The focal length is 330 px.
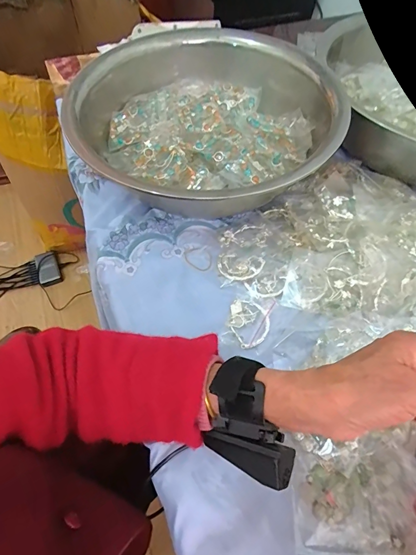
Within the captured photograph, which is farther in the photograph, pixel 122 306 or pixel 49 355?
pixel 122 306

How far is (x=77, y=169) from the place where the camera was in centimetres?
48.4

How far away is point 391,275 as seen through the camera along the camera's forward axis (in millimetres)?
358

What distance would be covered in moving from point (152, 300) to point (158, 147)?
0.206 m

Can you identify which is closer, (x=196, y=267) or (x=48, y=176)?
(x=196, y=267)

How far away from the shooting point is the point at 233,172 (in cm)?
42.8

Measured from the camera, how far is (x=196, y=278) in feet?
1.298

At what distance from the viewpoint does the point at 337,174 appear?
1.491 feet

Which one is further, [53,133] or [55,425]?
[53,133]

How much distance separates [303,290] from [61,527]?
310 millimetres

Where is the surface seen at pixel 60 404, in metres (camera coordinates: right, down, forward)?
(-0.116, 0.100, 0.264)

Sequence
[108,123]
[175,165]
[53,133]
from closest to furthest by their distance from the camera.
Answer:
[175,165] < [108,123] < [53,133]

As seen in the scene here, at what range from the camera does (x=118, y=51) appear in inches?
18.52

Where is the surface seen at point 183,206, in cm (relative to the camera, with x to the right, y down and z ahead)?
(-3.0, -8.7, 41.3)

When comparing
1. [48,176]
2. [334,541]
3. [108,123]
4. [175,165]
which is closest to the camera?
[334,541]

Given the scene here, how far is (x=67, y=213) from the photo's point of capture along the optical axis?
3.702ft

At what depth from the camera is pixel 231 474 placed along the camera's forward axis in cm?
28.6

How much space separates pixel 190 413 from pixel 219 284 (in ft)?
0.562

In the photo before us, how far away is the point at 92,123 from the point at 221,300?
12.25 inches

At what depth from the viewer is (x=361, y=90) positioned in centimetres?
48.5

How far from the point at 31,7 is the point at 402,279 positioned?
1.221 m

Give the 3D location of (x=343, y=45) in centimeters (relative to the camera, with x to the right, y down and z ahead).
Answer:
(21.0, -35.9, 51.7)

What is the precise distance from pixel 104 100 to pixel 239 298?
0.351m
